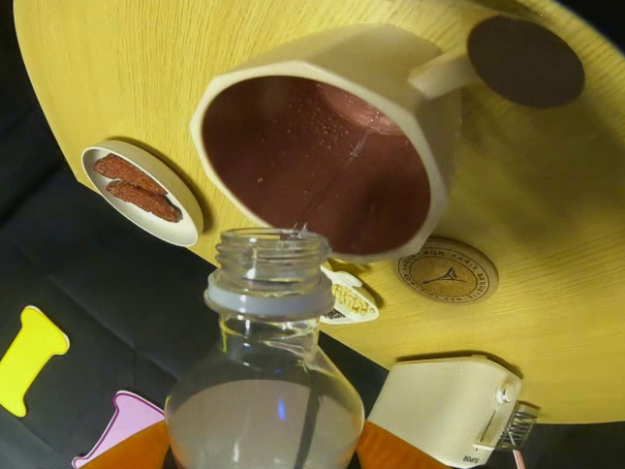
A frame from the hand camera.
Is the bottle at 265,410 less than 5 centimetres out from the lens?
=> nope
Calculate the distance from the small printed card at 350,302 to the cream box at 447,410. In cm, please. Round it. Write numbers in words.
=> twenty centimetres
Give the depth of the round tan badge at 447,272 relative to the camera. In cm, please. Round it. Write numbers in words.
=> twenty-eight centimetres
How far is it from the bottle at 265,410 over to the round tan badge at 447,272 in cm? Round it. Write numbers in words.
=> twenty-five centimetres
